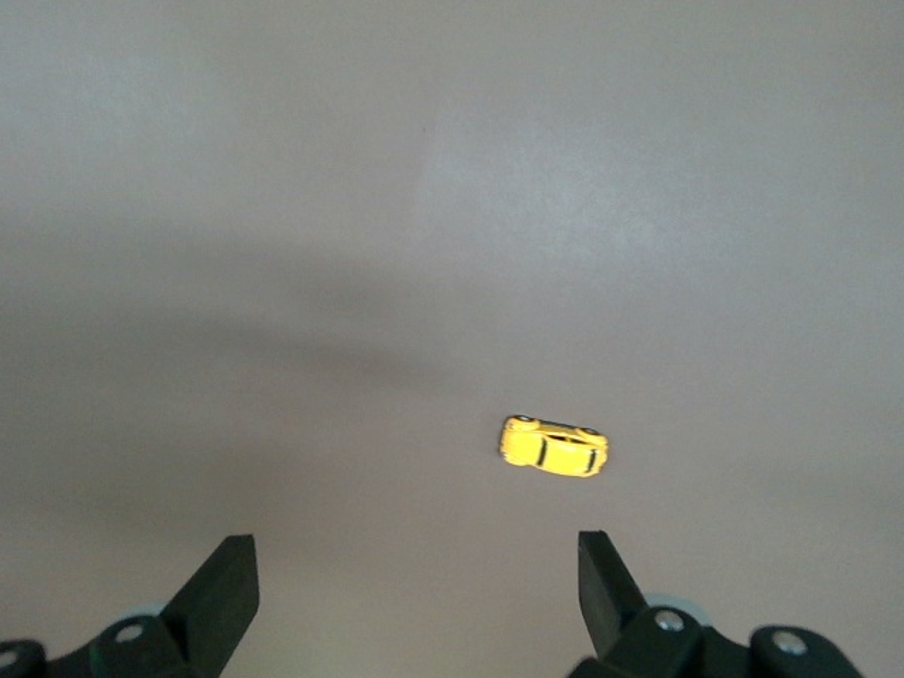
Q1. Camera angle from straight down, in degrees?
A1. 11 degrees

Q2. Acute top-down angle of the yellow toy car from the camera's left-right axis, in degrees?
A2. 5 degrees

